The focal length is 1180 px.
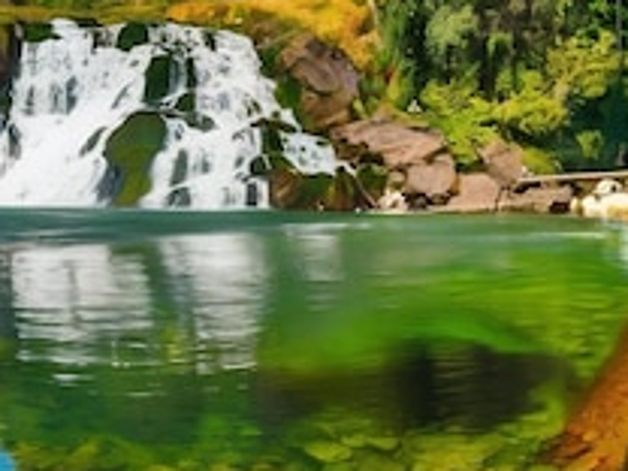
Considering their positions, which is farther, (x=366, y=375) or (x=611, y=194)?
(x=611, y=194)

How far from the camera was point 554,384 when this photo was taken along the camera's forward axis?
37.2 feet

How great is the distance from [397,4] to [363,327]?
32.1 meters

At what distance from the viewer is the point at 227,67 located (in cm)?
4149

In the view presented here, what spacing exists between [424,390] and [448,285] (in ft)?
26.0

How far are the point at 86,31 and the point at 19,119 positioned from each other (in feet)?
13.5

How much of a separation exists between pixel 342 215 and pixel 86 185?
8849mm

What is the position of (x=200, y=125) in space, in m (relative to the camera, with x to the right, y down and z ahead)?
(-3.76, -3.66, 39.17)

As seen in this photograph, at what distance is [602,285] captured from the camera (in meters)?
18.8

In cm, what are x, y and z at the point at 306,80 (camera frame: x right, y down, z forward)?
(-32, -544, 4180)

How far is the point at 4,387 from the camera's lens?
10.9 meters

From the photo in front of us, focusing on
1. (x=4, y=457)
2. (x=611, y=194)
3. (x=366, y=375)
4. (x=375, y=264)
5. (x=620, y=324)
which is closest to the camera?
(x=4, y=457)

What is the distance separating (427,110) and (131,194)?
1154 cm

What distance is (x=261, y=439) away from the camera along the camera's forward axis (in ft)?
30.2

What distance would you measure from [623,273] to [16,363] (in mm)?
11563

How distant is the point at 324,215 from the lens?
115ft

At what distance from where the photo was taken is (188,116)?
3948 cm

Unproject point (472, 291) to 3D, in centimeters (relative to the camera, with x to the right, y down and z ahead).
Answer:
(225, 81, 1811)

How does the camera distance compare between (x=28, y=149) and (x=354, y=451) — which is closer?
(x=354, y=451)

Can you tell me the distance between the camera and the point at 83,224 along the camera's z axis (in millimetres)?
30392

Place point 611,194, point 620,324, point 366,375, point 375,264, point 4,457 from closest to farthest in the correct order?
point 4,457 < point 366,375 < point 620,324 < point 375,264 < point 611,194

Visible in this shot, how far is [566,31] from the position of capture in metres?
44.5

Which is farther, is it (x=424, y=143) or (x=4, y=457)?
(x=424, y=143)
